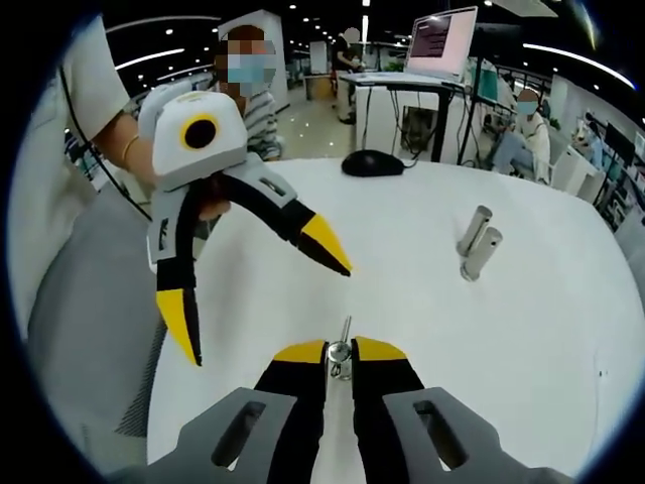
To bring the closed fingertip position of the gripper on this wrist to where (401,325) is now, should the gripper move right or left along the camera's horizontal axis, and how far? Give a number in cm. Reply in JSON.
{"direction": "right", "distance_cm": 5.9}

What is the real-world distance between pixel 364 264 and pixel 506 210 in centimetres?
29.5

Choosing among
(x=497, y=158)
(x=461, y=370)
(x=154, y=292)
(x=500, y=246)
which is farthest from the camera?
(x=497, y=158)

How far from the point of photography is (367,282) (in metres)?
0.212

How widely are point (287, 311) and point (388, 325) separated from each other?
0.313 feet

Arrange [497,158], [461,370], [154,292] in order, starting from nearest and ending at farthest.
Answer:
[461,370] < [154,292] < [497,158]

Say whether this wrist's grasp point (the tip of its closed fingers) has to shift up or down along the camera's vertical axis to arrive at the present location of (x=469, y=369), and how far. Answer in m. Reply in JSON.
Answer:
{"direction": "down", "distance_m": 0.051}

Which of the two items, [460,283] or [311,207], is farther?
[311,207]

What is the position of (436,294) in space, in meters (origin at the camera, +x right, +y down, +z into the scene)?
(0.106, 0.051, 0.196)

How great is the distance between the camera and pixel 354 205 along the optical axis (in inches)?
11.72

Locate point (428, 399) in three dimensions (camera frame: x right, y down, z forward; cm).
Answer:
(2.9, 4.7, 4.7)

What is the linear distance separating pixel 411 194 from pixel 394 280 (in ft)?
0.542

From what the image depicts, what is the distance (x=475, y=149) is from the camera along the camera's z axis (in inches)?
62.40

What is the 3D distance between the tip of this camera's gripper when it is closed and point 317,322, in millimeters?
64

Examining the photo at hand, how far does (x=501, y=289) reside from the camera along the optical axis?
0.189 metres

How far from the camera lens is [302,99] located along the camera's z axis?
4.336m

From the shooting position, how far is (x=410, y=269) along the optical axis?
22.0cm

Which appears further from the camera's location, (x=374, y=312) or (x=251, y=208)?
(x=374, y=312)

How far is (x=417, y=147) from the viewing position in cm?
211.1

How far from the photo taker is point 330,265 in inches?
6.09

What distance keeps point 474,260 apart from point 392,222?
117mm

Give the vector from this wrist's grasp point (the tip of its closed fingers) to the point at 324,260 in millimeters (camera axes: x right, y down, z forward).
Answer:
(-11, -50, 29)

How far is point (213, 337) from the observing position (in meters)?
0.174

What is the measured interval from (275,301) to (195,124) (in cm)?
17.1

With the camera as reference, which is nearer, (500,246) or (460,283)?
(460,283)

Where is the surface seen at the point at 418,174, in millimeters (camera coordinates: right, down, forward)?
(157, -128, 355)

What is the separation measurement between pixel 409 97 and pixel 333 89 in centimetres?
327.8
